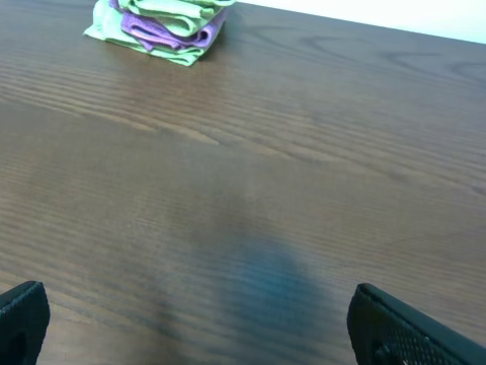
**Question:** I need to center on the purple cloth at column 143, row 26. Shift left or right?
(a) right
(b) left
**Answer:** b

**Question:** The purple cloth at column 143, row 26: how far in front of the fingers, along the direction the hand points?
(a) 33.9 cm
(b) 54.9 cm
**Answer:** a

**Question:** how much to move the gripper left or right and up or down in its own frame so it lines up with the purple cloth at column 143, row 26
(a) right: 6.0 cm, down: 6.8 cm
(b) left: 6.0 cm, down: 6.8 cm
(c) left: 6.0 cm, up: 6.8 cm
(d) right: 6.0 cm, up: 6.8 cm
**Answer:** c

